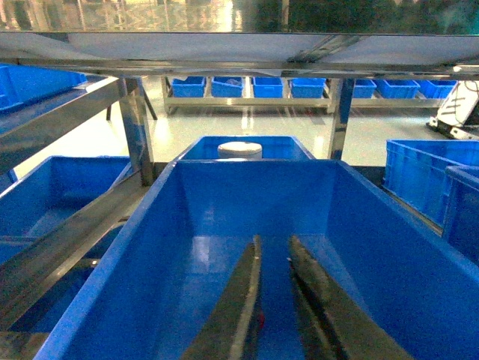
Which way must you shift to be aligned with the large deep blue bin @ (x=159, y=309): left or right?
left

